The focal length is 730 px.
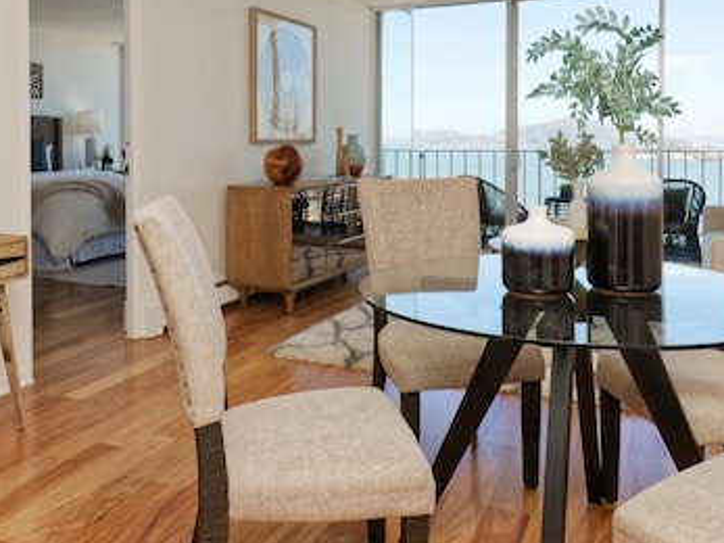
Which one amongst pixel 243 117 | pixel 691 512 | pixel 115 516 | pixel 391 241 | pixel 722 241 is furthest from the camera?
pixel 243 117

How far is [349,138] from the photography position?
5999 millimetres

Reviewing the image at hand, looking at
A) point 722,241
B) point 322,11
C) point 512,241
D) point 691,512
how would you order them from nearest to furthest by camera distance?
1. point 691,512
2. point 512,241
3. point 722,241
4. point 322,11

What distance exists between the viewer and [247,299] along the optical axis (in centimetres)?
484

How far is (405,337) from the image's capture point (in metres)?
2.34

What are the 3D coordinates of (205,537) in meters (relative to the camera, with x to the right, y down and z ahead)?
(-0.30, 0.51, 1.45)

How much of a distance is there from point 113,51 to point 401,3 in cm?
396

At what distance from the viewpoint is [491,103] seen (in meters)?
6.37

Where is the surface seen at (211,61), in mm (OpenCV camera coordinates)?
(-924, -1293, 4368)

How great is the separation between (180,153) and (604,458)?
2877 mm

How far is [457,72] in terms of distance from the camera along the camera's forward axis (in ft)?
21.2

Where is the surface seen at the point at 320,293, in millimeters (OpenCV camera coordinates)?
(-295, 143, 5160)

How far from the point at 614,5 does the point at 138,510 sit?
17.4 feet

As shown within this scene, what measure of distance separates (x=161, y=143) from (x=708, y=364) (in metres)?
2.98

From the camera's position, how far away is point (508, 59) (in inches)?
244

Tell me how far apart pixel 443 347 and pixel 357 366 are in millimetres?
1349

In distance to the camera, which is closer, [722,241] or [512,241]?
[512,241]

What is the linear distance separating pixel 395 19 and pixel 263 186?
2855 mm

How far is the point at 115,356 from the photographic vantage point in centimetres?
368

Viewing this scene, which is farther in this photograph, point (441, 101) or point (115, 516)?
point (441, 101)

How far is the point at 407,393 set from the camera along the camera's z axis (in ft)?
7.16

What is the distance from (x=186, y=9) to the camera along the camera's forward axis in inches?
161

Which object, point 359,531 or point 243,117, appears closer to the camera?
point 359,531
